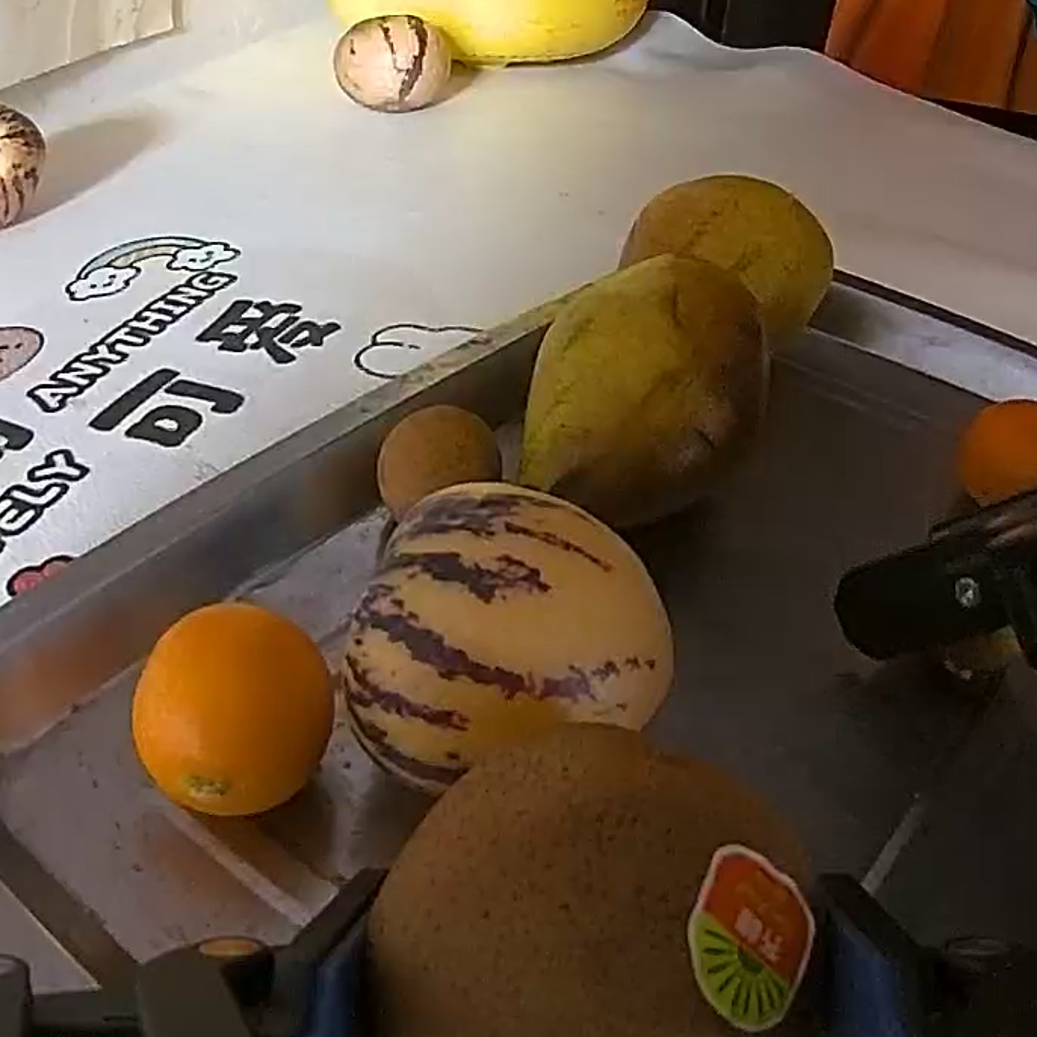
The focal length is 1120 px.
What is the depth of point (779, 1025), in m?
0.117
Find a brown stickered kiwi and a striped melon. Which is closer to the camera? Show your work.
Brown stickered kiwi: pixel (437, 449), depth ≈ 23.3 cm
Striped melon: pixel (504, 620), depth ≈ 16.1 cm
Compare the depths: 16.1 < 23.3
Closer to the camera: striped melon
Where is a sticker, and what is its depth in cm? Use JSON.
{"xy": [747, 934], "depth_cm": 11.9}
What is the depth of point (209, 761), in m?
0.165
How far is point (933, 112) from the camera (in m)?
0.560
